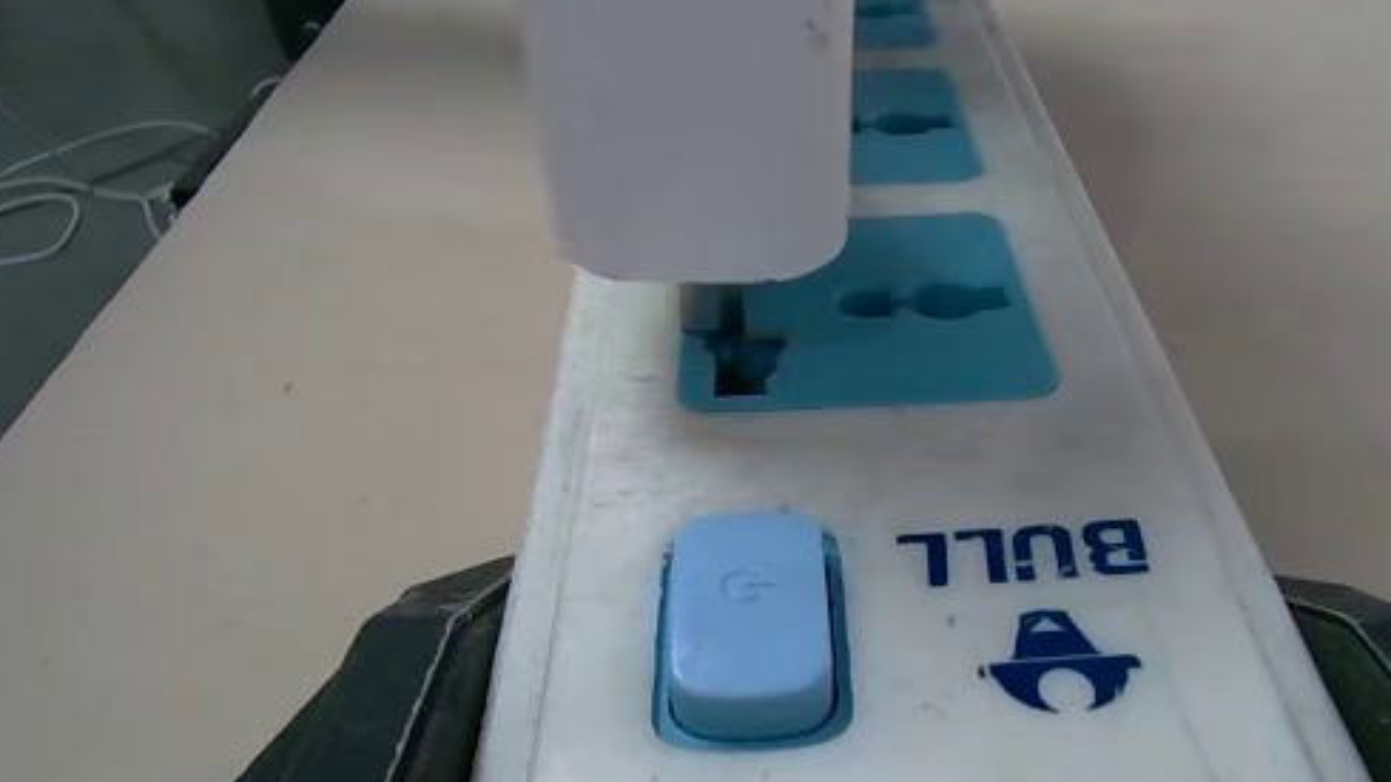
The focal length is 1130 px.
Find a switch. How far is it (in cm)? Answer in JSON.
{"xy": [746, 624], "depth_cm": 7.0}
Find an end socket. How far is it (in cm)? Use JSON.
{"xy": [869, 311], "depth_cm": 10.7}
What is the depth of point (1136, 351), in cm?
9.6
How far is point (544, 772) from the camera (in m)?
0.07
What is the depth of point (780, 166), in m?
0.08
